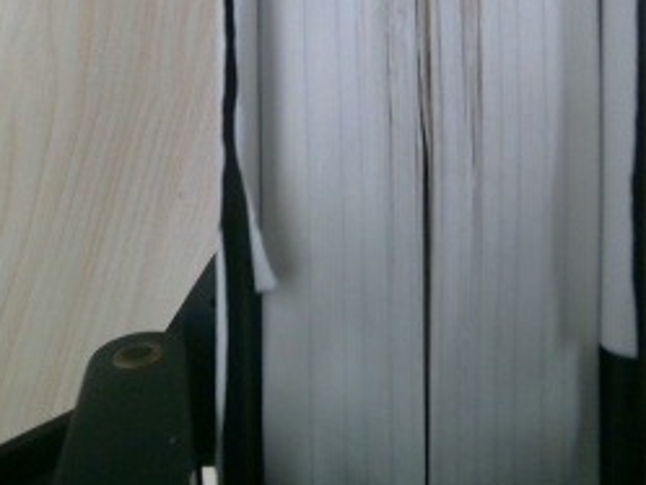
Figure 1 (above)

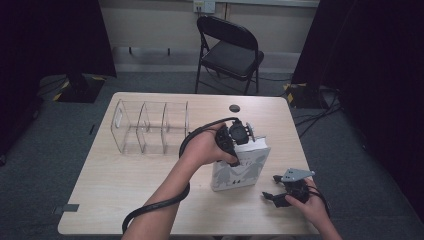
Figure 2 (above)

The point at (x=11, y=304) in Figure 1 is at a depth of 0.29m.
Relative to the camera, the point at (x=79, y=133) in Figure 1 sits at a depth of 0.29m.
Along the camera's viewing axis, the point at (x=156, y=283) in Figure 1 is 0.28m out.
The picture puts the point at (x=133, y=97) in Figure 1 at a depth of 0.28m.
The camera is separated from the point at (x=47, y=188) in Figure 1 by 0.29m.
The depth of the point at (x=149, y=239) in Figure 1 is 0.28m.
